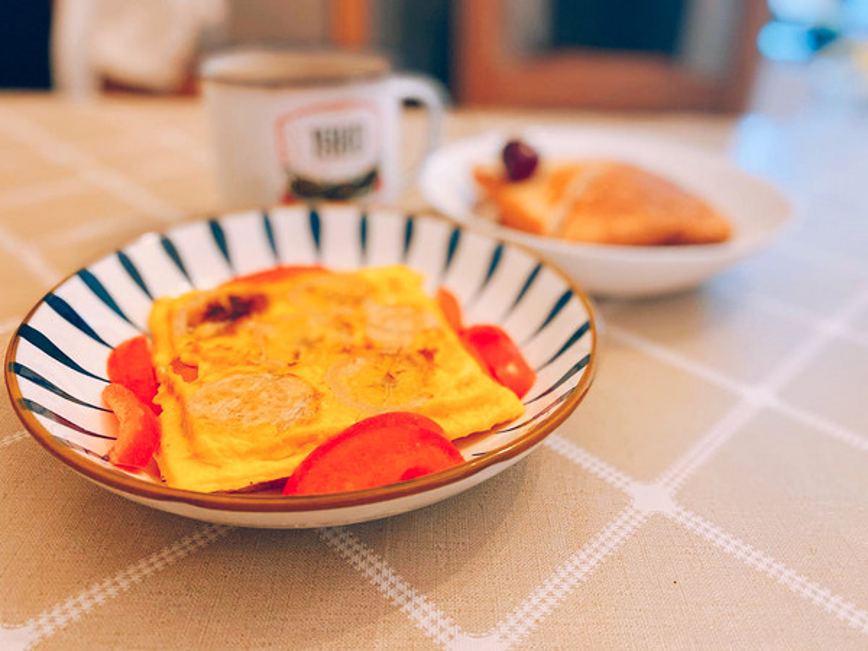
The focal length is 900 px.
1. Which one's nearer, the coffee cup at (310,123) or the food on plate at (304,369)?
food on plate
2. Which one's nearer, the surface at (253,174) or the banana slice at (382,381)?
banana slice at (382,381)
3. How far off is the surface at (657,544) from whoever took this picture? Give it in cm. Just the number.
28.4
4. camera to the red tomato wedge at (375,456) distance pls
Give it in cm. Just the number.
26.4
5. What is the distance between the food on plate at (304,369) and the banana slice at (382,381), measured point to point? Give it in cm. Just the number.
2.7
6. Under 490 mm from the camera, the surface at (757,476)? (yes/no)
Yes.
